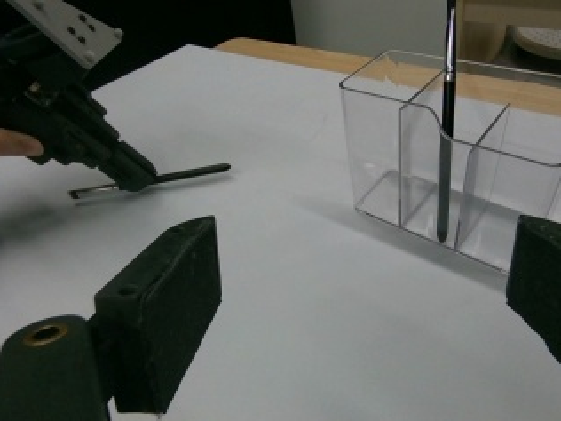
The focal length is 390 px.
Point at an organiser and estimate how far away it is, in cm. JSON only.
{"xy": [524, 111], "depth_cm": 22.6}
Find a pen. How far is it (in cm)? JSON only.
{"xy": [448, 84], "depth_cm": 23.1}
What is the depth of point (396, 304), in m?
0.231
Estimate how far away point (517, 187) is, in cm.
19.4
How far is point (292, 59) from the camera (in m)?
0.577
